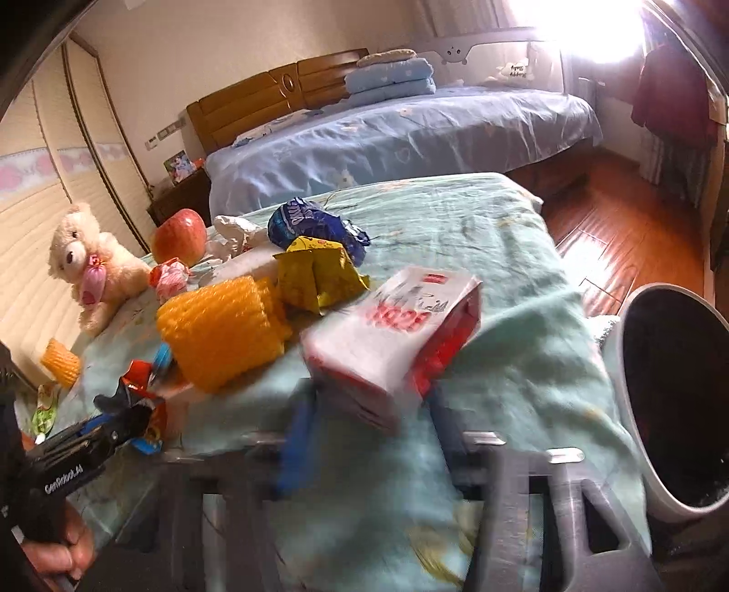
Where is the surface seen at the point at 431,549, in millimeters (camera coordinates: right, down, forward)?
(26, 99, 85)

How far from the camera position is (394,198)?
297mm

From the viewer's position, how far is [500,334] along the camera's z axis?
0.14 m

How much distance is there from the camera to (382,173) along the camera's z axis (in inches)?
20.39

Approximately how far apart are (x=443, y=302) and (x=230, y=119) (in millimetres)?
2534

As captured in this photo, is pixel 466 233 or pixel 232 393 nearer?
pixel 232 393

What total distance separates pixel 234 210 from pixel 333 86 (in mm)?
2422

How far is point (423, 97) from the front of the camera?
3.745 ft

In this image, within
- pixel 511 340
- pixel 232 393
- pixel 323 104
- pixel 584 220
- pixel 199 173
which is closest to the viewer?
pixel 511 340

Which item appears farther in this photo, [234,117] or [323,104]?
[323,104]

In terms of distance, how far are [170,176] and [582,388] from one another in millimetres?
2474

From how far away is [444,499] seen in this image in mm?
100

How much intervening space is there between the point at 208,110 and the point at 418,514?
2.64 m

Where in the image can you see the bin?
[674, 410]

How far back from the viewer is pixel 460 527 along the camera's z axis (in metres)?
0.09

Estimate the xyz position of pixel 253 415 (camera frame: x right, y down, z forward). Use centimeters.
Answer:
(-7.0, 6.2, 15.0)

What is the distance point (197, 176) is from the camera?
160.5 cm

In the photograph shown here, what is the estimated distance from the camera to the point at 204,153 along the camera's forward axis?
1759mm
